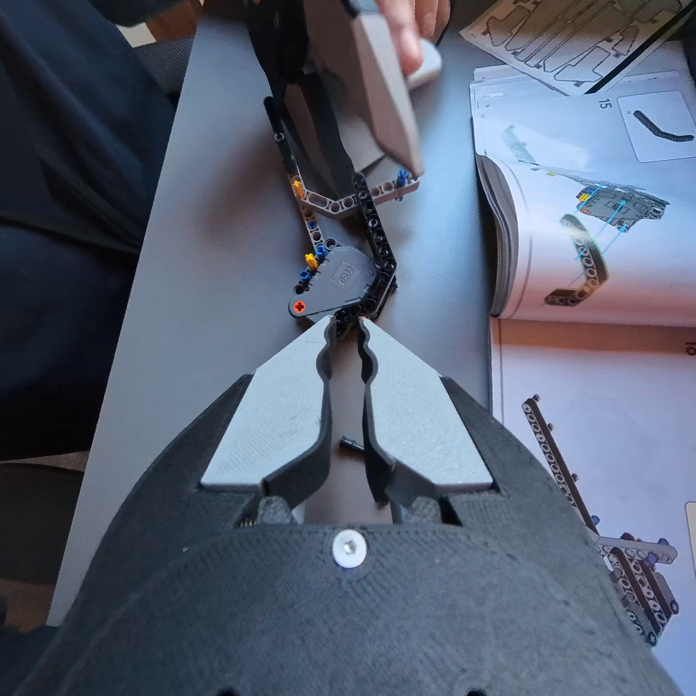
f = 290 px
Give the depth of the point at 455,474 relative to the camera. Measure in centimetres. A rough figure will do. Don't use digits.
seven centimetres
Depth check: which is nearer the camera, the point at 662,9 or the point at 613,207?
the point at 613,207
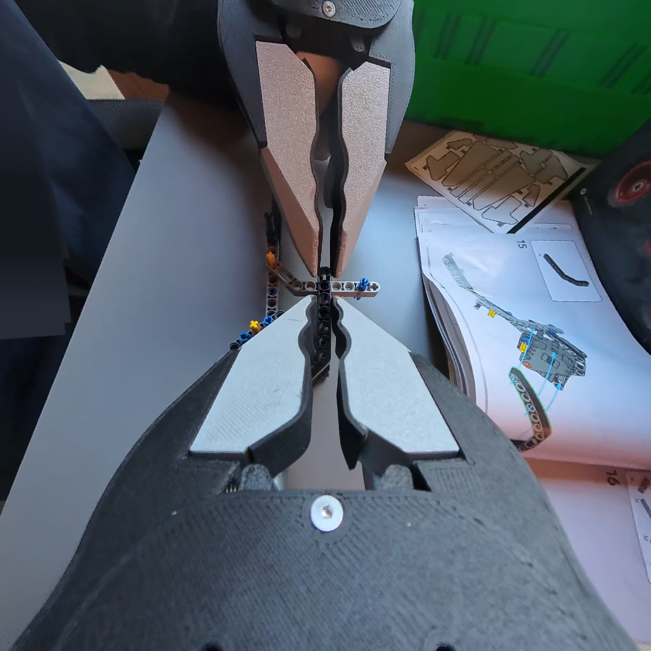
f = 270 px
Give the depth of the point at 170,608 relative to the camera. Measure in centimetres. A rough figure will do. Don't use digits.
four centimetres
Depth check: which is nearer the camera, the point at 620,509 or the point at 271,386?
the point at 271,386
